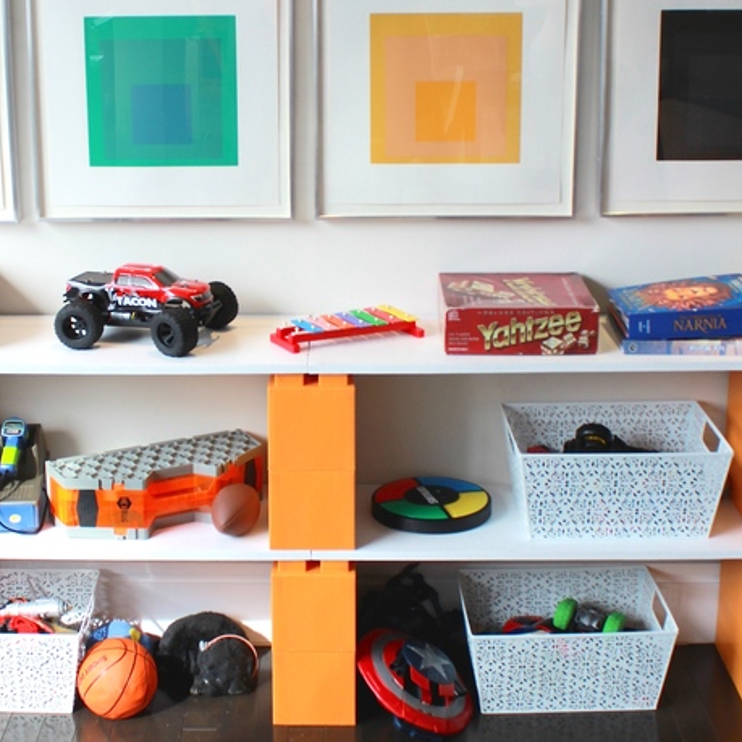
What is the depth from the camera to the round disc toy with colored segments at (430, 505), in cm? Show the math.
Opposite edges: (370, 505), (491, 505)
Real size across the line of sight ≈ 23.6 cm
Size in the image = 491 − 370 = 121 px
Focal length ≈ 1180 px
Depth = focal length × real size ÷ size in the image = 1180 × 23.6 ÷ 121 = 230.1 cm
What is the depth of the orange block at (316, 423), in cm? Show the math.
Opposite edges: (310, 376), (310, 470)
Real size across the line of sight ≈ 17.2 cm
Size in the image = 470 − 376 = 94 px
Depth = focal length × real size ÷ size in the image = 1180 × 17.2 ÷ 94 = 215.9 cm
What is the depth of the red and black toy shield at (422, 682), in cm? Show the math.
Opposite edges: (367, 633), (463, 730)
Real size across the line of sight ≈ 25.8 cm
Size in the image = √((463 − 367)² + (730 − 633)²) = 136 px
Depth = focal length × real size ÷ size in the image = 1180 × 25.8 ÷ 136 = 223.9 cm
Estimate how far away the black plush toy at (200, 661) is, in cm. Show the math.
Opposite edges: (155, 656), (257, 657)
Real size across the line of sight ≈ 20.4 cm
Size in the image = √((257 − 155)² + (657 − 656)²) = 102 px
Depth = focal length × real size ÷ size in the image = 1180 × 20.4 ÷ 102 = 236.0 cm
